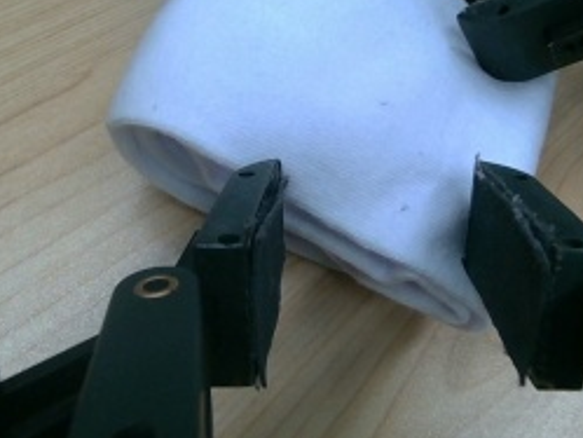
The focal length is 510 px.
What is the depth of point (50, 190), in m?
0.13
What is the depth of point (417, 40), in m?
0.12
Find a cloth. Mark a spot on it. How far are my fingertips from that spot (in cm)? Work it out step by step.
Where the fingertips would meet: at (371, 207), depth ≈ 11.4 cm
Cloth: at (305, 66), depth ≈ 11.0 cm
Ahead = object depth - fingertip depth = 11.0 - 11.4 = -0.4 cm
Right of the fingertips ≈ -1.5 cm
Down from the fingertips ≈ -3.1 cm
Straight-line distance = sqrt(ahead^2 + right^2 + down^2) = sqrt((-0.4)^2 + (-1.5)^2 + (-3.1)^2) = 3.5 cm
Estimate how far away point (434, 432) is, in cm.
11.2
